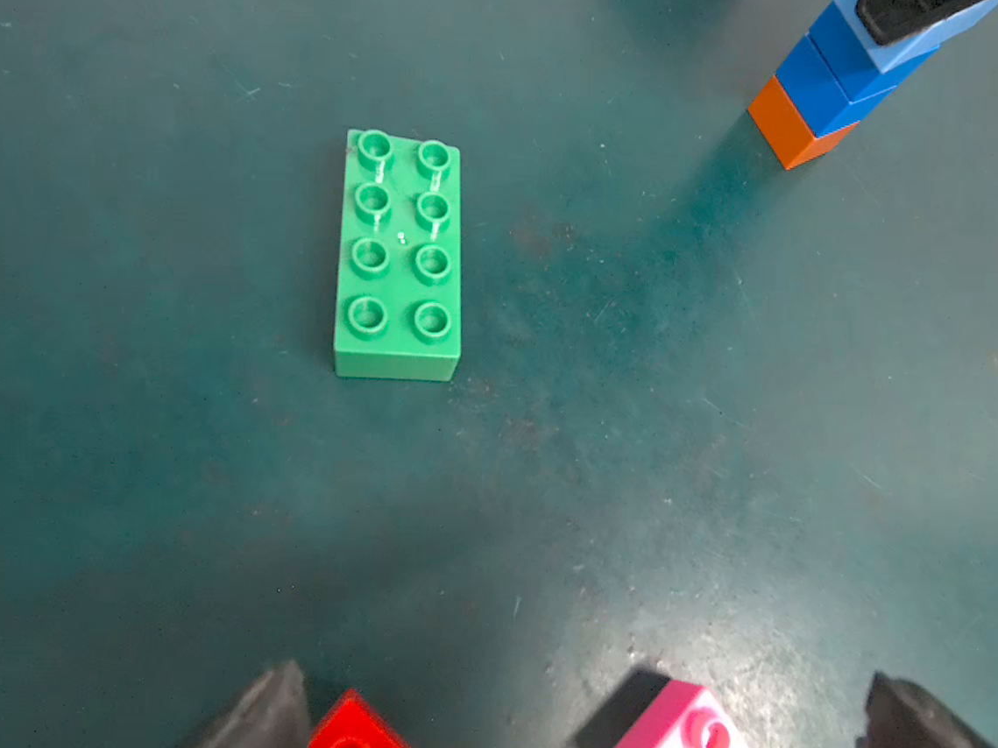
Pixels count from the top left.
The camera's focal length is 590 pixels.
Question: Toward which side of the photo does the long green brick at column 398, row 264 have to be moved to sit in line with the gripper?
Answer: Right.

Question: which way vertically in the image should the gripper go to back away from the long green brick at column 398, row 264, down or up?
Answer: Down.

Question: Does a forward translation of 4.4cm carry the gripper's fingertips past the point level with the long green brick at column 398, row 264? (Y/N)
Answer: N.

